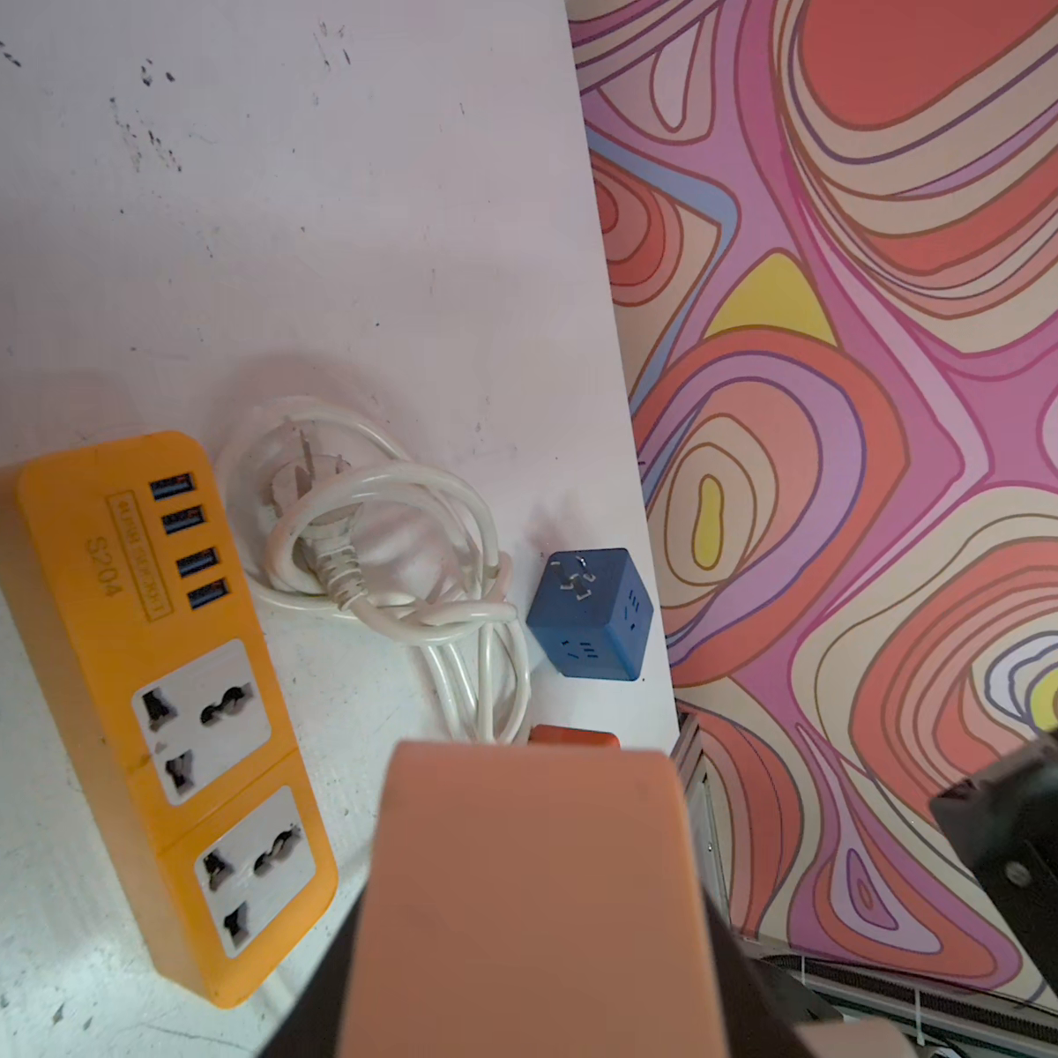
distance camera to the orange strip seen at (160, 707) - 0.167 meters
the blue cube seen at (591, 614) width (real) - 0.084 meters
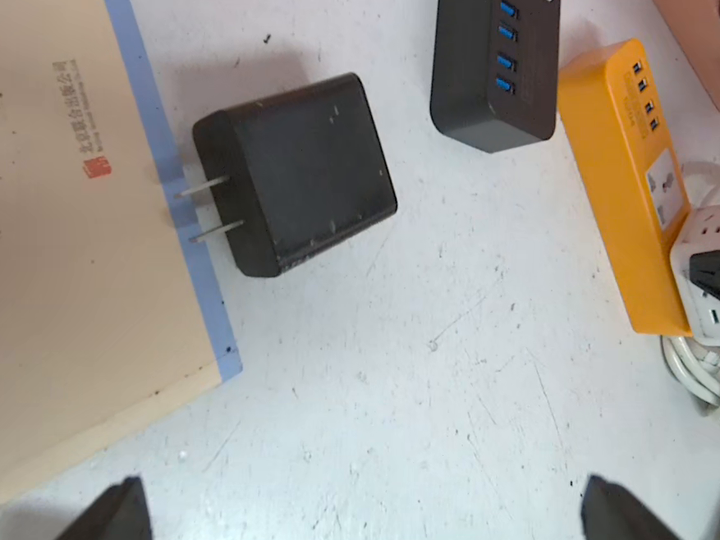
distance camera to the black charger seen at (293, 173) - 0.164 meters
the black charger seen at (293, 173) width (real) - 0.055 meters
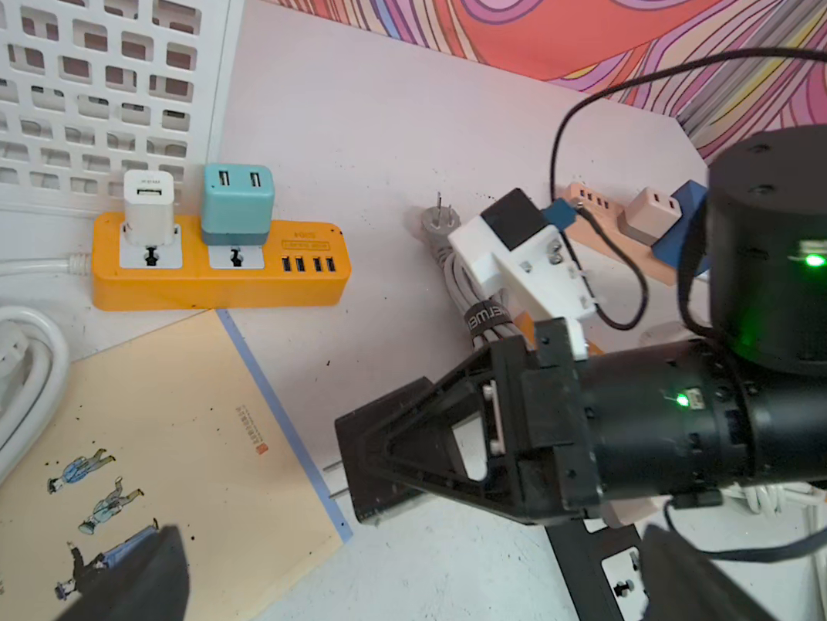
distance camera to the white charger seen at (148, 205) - 0.294 meters
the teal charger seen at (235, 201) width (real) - 0.041 meters
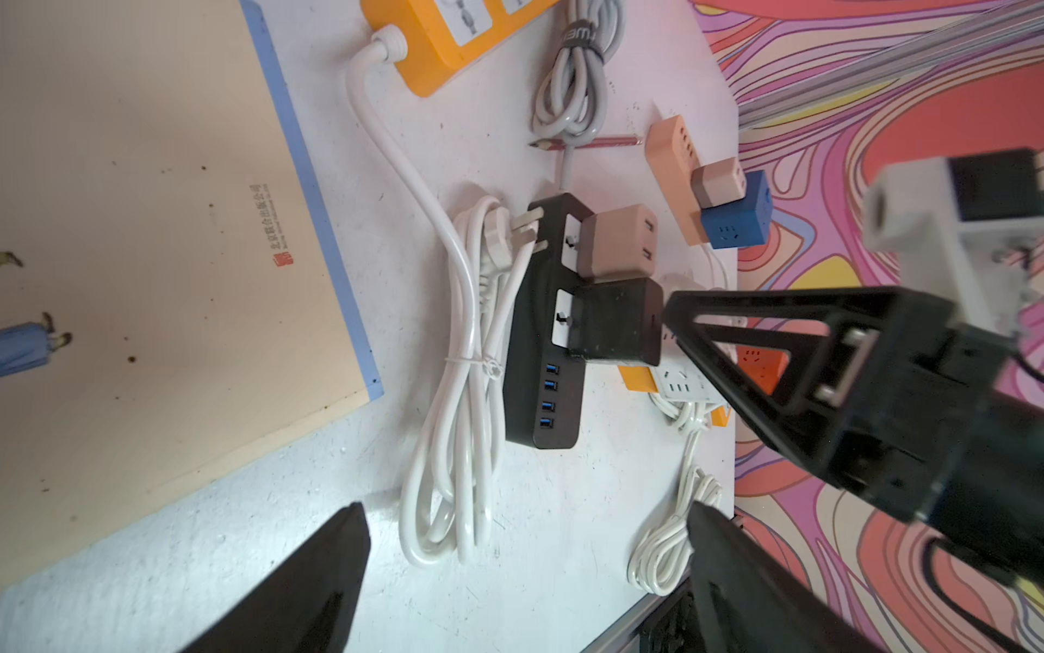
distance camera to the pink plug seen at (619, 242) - 0.235 meters
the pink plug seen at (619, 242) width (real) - 0.050 meters
